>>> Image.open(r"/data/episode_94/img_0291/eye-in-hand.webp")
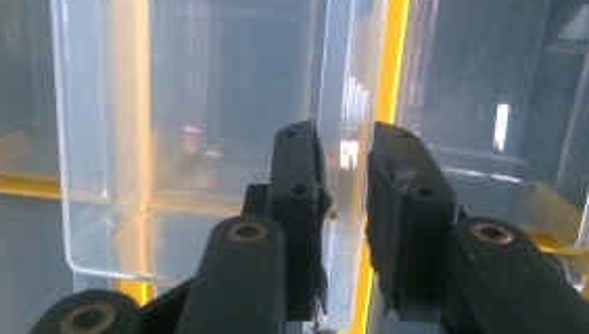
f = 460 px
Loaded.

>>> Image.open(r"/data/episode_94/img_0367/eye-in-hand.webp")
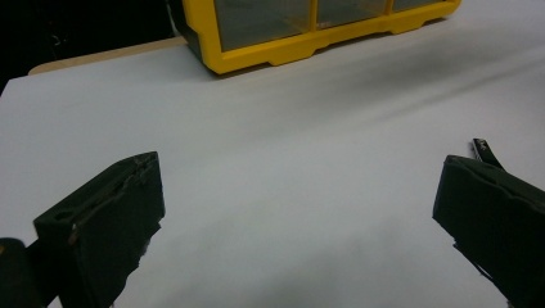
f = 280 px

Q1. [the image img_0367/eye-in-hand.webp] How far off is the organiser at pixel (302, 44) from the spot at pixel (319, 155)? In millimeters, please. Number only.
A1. 172

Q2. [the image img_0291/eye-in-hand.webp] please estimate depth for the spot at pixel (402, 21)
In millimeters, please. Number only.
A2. 153

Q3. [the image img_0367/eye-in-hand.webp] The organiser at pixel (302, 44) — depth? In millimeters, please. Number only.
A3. 326

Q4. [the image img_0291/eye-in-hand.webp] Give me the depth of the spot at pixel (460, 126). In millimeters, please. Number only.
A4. 235

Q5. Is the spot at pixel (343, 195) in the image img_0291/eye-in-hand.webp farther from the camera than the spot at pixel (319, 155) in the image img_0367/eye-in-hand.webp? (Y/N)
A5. N

